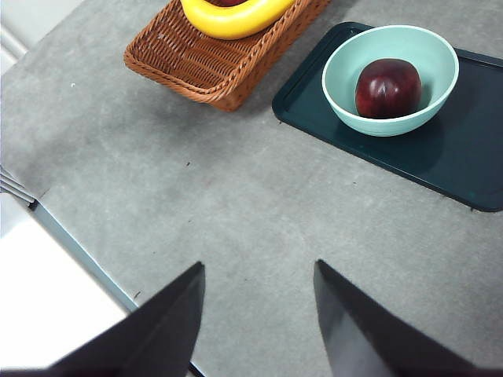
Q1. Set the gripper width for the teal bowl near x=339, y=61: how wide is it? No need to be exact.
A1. 0.12 meters

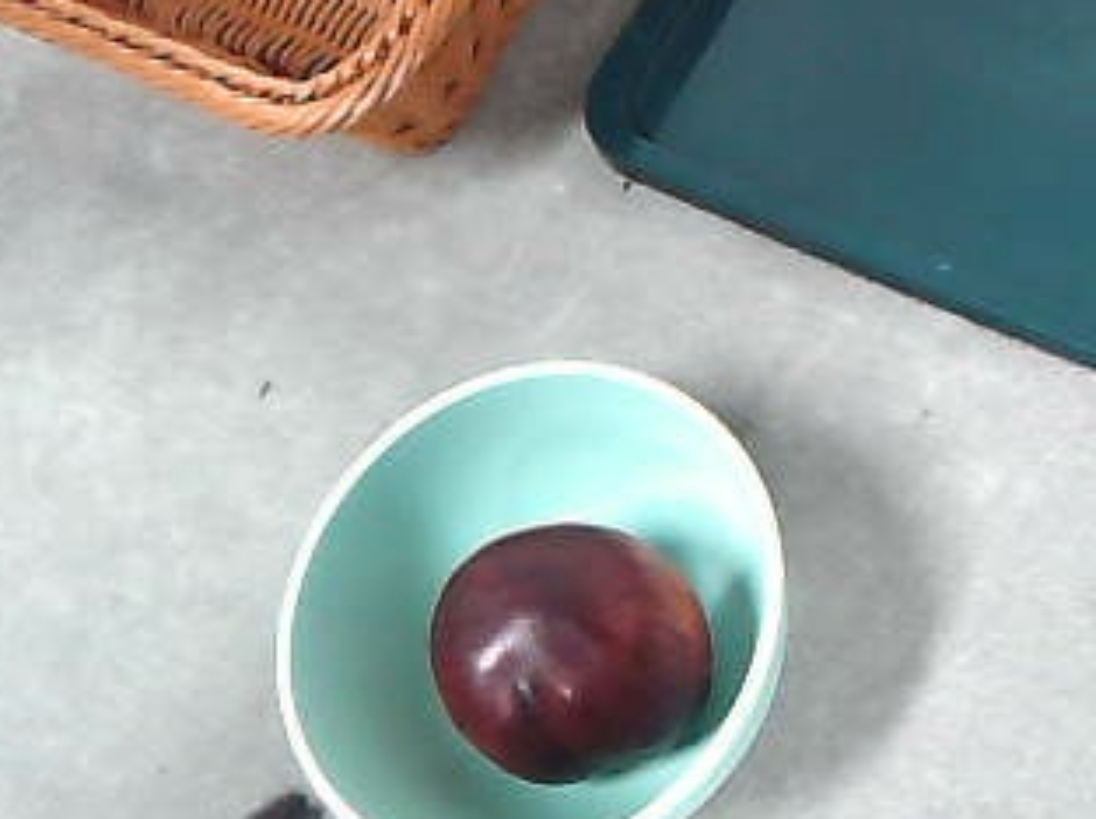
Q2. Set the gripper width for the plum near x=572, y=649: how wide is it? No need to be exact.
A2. 0.06 meters

